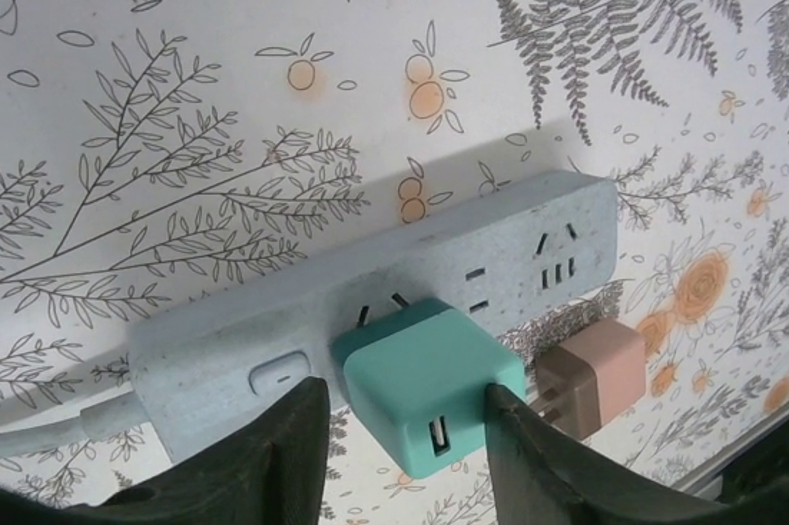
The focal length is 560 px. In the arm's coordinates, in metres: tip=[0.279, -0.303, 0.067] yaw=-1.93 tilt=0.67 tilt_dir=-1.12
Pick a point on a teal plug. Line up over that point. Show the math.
Teal plug: at (423, 371)
Spot straight below the gripper: (404, 392)
Gap right in the picture ≈ 0.005 m
Gap up in the picture ≈ 0.005 m
Picture right, in the arm's axes = (cos(yaw), sin(yaw)) = (cos(-1.93), sin(-1.93)) = (-0.352, -0.936)
Picture up, in the arm's axes = (-sin(yaw), cos(yaw)) = (0.936, -0.352)
Move = gap right × picture right + gap up × picture up = 0.005 × (-0.352, -0.936) + 0.005 × (0.936, -0.352) = (0.003, -0.006) m
Goal = tip + move = (0.279, -0.303) + (0.003, -0.006) = (0.282, -0.309) m
Distance to move = √(0.003² + (-0.006)²) = 0.007 m
Lined up before the move (within 0.02 m)? 0.007 < 0.02, so yes
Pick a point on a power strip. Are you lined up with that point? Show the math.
Power strip: at (219, 364)
Spot straight below the gripper: (404, 392)
Gap right in the picture ≈ -0.041 m
Gap up in the picture ≈ 0.004 m
Picture right, in the arm's axes = (cos(yaw), sin(yaw)) = (cos(-1.93), sin(-1.93)) = (-0.352, -0.936)
Picture up, in the arm's axes = (-sin(yaw), cos(yaw)) = (0.936, -0.352)
Move = gap right × picture right + gap up × picture up = -0.041 × (-0.352, -0.936) + 0.004 × (0.936, -0.352) = (0.018, 0.037) m
Goal = tip + move = (0.279, -0.303) + (0.018, 0.037) = (0.297, -0.266) m
Distance to move = √(0.018² + 0.037²) = 0.041 m
Lined up (within 0.02 m)? 0.041 ≥ 0.02, so no
